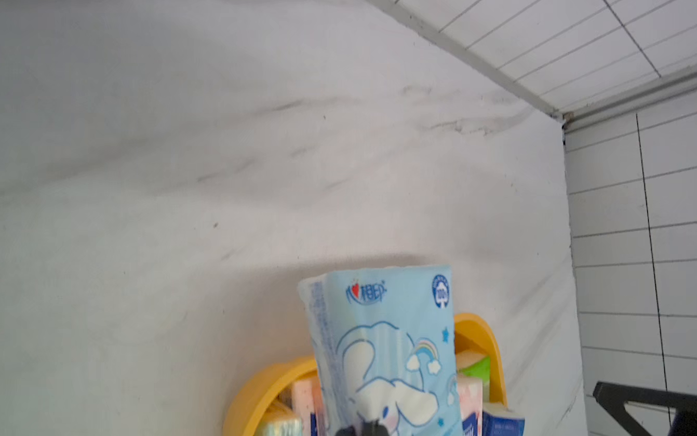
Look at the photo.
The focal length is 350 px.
Input: camera to the spot at (x=163, y=140) distance pls
[A] 93.9 centimetres
[B] 188.4 centimetres
[C] 23.3 centimetres
[D] 46.8 centimetres
Output: C
Input: How far away does the spot at (x=50, y=88) sit from the point where this was shot?
[A] 20.3 centimetres
[B] 35.5 centimetres
Output: A
Input: Estimate how far from the lens the spot at (x=588, y=43) is.
[A] 47.1 centimetres
[B] 21.5 centimetres
Output: A
Input: Which is nearer in depth, the spot at (x=372, y=65) or the spot at (x=219, y=241)?
[A] the spot at (x=372, y=65)
[B] the spot at (x=219, y=241)
Output: B
